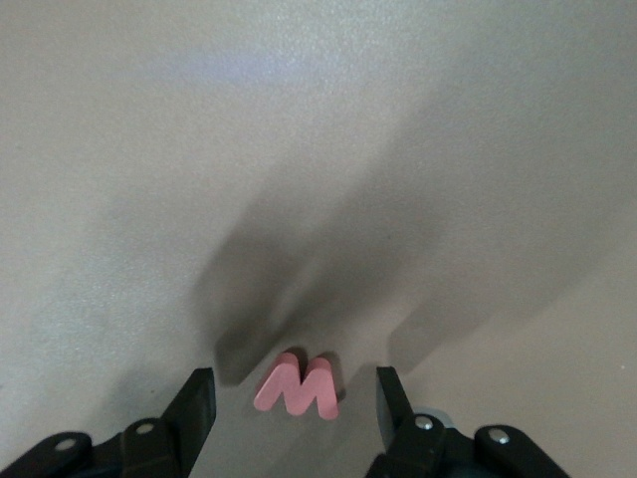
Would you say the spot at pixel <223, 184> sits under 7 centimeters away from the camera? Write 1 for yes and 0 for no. 0
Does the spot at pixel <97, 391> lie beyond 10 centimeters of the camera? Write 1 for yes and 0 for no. 1
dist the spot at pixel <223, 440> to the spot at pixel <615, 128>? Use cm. Roughly 20.5 centimeters.
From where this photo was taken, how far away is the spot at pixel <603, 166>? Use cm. The camera is 14.8 centimeters from the spot at pixel <603, 166>.
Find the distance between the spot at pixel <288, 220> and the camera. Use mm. Its depth is about 147 millimeters.
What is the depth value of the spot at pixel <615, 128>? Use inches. It's 5.7 inches away.
